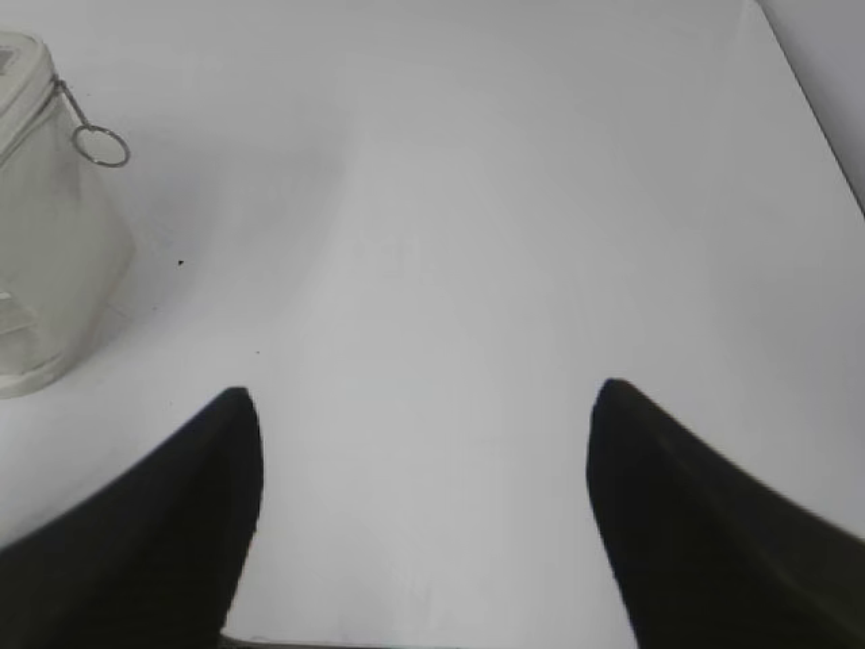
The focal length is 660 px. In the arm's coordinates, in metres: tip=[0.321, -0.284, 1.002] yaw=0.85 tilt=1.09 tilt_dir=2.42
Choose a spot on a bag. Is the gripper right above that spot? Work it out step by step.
Bag: pixel (47, 230)
Spot straight below the gripper: below the image
Offset right in the image ≈ -0.181 m
Offset up in the image ≈ 0.177 m
Image right, in the arm's axes = (cos(yaw), sin(yaw)) = (cos(0.85), sin(0.85)) = (0.660, 0.751)
Image up, in the arm's axes = (-sin(yaw), cos(yaw)) = (-0.751, 0.660)
Move = offset right · image right + offset up · image up = -0.181 · (0.660, 0.751) + 0.177 · (-0.751, 0.660) = (-0.252, -0.019) m
Target = tip + move = (0.321, -0.284) + (-0.252, -0.019) = (0.069, -0.303) m
Distance to move = √((-0.252)² + (-0.019)²) = 0.253 m
Lined up (within 0.02 m)? 0.253 ≥ 0.02, so no
